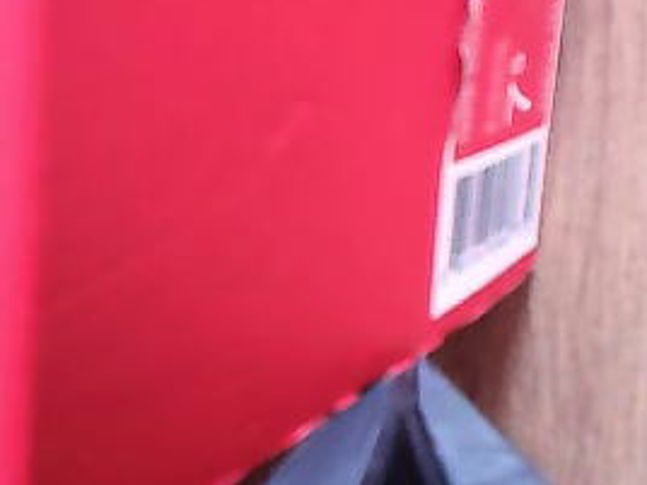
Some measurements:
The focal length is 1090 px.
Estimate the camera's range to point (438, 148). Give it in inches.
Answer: Approximately 5.1 inches
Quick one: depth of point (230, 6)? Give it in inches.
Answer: Approximately 3.3 inches
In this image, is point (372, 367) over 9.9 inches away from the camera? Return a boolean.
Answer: False
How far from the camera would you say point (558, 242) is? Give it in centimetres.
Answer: Approximately 17.7 centimetres
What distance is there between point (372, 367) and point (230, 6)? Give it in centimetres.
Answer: Approximately 5.3 centimetres
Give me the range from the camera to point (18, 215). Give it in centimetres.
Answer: Approximately 7.2 centimetres
